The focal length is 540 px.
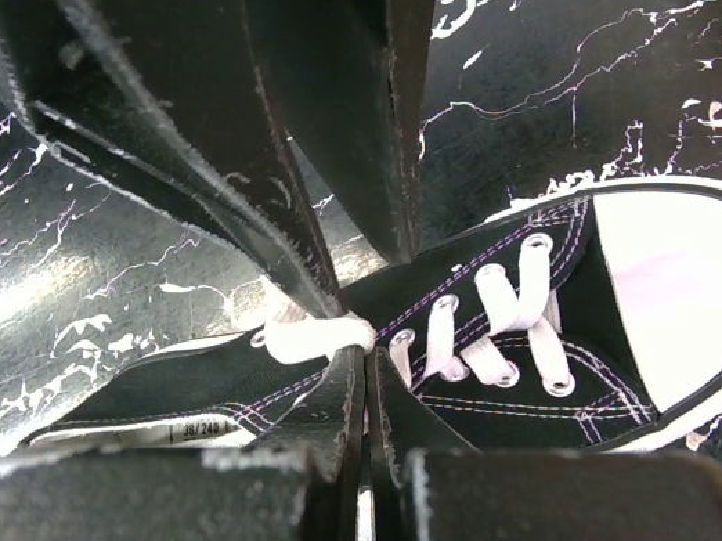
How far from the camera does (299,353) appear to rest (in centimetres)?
17.0

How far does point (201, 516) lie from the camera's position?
0.035 metres

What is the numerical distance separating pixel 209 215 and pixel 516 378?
0.104m

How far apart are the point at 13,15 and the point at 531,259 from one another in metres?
0.133

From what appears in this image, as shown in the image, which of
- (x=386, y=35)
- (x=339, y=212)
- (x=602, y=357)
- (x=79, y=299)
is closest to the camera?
(x=386, y=35)

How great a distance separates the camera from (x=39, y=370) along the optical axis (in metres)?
0.274

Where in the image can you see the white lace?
[313, 339]

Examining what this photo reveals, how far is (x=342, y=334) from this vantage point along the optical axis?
14.6 cm

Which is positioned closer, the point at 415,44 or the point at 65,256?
the point at 415,44

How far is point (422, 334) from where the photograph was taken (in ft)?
0.515

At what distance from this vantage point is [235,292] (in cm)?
24.6

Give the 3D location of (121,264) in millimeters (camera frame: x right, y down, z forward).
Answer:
(-119, -3, 269)

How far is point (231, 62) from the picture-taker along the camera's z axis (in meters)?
0.072

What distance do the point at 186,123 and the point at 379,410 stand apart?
0.059 metres

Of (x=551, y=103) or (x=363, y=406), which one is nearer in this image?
(x=363, y=406)

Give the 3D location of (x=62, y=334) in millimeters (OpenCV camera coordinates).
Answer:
(-150, 32, 273)

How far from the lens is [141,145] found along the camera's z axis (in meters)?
0.089
